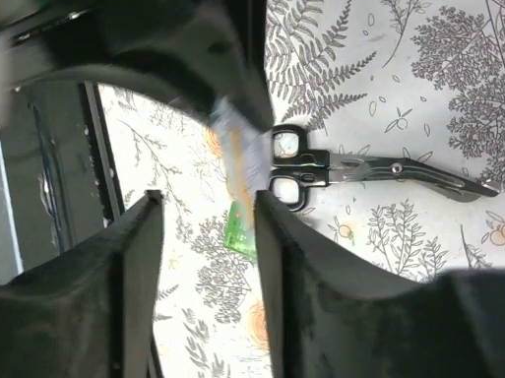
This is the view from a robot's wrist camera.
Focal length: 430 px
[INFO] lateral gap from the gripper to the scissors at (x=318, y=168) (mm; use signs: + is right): 75
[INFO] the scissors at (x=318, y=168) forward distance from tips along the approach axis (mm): 95
